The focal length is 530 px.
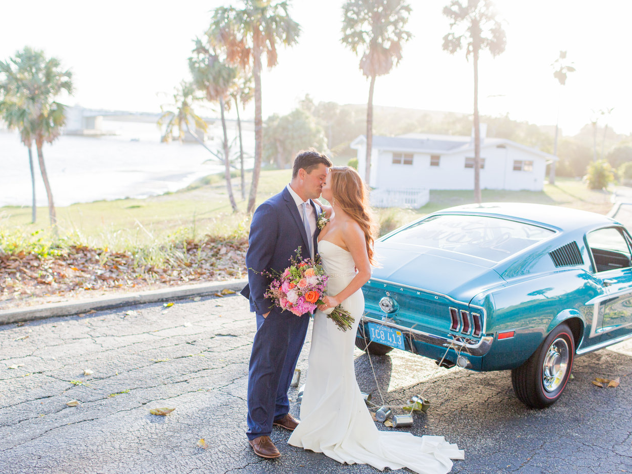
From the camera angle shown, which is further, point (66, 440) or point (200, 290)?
point (200, 290)

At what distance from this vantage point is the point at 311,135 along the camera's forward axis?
72.8 m

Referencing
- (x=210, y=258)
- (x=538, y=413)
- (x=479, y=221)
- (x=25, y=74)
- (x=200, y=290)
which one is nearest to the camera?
(x=538, y=413)

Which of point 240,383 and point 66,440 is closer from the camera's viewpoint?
point 66,440

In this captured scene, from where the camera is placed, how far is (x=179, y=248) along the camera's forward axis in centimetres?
954

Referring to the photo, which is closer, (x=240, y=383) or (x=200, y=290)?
(x=240, y=383)

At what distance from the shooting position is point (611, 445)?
374 centimetres

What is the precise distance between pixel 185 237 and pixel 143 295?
3.13 metres

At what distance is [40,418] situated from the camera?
3892 millimetres

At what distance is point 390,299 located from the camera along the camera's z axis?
168 inches

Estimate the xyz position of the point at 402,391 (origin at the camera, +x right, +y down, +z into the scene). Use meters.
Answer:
(0.76, 1.35, 4.59)

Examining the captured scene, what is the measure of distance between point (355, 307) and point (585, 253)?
8.05 feet

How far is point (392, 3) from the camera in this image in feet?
84.2

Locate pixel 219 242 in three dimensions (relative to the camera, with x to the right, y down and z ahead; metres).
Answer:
(-1.85, 0.11, 10.15)

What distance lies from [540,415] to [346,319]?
1.98 m

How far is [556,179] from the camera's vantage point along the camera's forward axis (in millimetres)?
62488

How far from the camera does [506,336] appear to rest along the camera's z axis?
378 centimetres

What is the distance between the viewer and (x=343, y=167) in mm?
3420

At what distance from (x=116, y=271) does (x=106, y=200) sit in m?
43.5

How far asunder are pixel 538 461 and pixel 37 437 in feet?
11.1

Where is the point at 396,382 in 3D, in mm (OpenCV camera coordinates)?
(733, 1322, 4783)

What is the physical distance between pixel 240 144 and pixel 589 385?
128 feet

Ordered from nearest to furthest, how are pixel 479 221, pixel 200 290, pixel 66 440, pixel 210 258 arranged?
1. pixel 66 440
2. pixel 479 221
3. pixel 200 290
4. pixel 210 258
